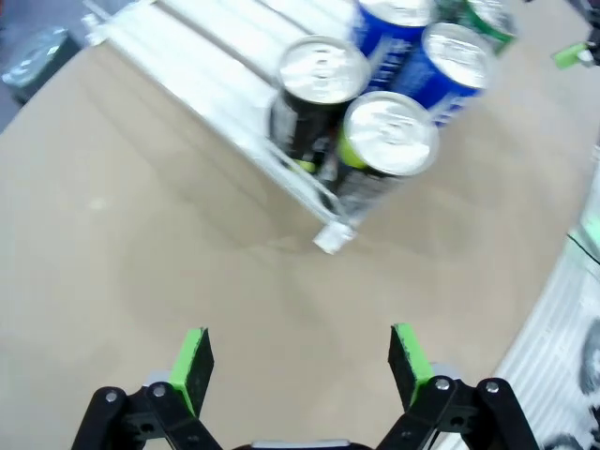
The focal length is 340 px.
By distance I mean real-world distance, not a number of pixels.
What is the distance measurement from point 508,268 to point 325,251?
201 millimetres

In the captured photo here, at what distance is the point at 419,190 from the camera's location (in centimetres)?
31.1

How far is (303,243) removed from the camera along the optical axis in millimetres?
292

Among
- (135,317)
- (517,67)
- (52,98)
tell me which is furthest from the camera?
(517,67)

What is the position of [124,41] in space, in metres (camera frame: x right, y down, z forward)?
(-0.200, -0.210, 0.304)

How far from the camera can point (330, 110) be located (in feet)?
0.615

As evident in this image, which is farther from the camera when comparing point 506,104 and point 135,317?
point 506,104

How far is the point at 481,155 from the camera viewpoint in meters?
0.327

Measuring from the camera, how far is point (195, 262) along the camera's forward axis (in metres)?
0.279

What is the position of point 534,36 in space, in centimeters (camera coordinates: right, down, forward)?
(37.2, -30.5, 38.1)

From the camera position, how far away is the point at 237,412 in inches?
10.26

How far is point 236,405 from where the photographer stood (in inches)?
10.30

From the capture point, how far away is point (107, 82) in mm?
299

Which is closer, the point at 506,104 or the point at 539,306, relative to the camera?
the point at 539,306

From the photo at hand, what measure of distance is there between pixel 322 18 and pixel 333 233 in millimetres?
247

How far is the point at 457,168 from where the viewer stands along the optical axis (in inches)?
12.62

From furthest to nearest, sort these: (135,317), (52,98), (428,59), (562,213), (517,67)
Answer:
(517,67) → (562,213) → (52,98) → (135,317) → (428,59)

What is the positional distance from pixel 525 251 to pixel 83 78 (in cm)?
53.0

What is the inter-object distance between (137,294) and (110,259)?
0.138 ft

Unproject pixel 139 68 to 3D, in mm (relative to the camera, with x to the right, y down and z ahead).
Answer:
(-173, -170, 305)

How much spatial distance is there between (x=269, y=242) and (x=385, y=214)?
0.357 feet

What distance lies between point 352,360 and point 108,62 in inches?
15.79

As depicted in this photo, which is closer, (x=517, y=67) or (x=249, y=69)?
(x=249, y=69)
